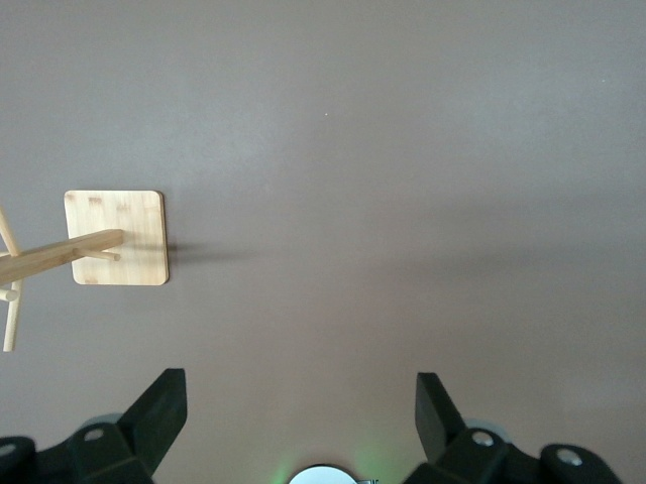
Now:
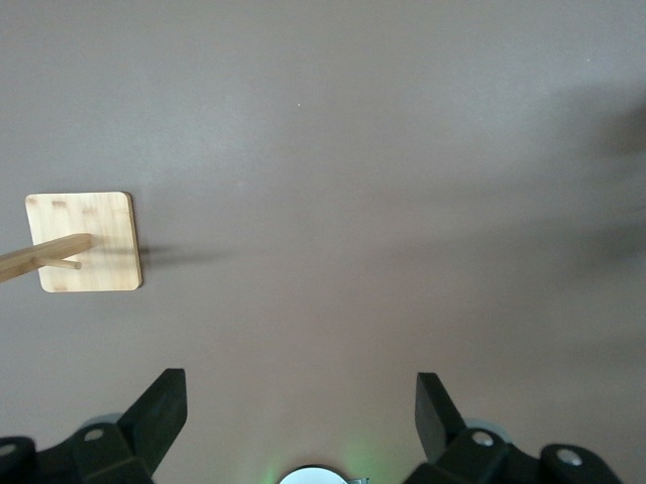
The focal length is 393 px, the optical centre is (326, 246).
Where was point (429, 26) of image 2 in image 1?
[452, 45]
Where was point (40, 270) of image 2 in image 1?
[74, 262]
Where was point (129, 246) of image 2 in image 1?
[158, 243]
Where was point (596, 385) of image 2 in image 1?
[605, 397]
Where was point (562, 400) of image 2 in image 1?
[571, 411]
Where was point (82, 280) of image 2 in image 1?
[112, 274]
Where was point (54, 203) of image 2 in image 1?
[90, 199]
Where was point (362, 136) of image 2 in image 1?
[385, 146]
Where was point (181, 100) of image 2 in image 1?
[215, 106]
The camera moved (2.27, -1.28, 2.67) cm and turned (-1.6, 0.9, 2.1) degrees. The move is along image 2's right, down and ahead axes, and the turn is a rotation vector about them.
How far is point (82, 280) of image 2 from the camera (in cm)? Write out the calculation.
Match in image 1: (112, 274)
Lens distortion: small
Corrected for the turn = (112, 274) rotated by (1.6, -0.9, -2.1) degrees = (105, 271)
Parallax in x = 105 - 82 = 23 px
Pixels from centre = 105 - 326 = -221 px
Depth = (focal length · move right - pixels from centre · move ahead) / parallax = (393 · 2.27 - (-221) · 2.67) / 23 = (892.11 - (-590.07)) / 23 = 1482.18 / 23 = 64.4 cm
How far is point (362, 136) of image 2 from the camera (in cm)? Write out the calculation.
Match in image 1: (385, 146)
Lens distortion: small
Corrected for the turn = (385, 146) rotated by (1.6, -0.9, -2.1) degrees = (375, 132)
Parallax in x = 375 - 362 = 13 px
Pixels from centre = 375 - 326 = 49 px
Depth = (focal length · move right - pixels from centre · move ahead) / parallax = (393 · 2.27 - 49 · 2.67) / 13 = (892.11 - 130.83) / 13 = 761.28 / 13 = 58.6 cm
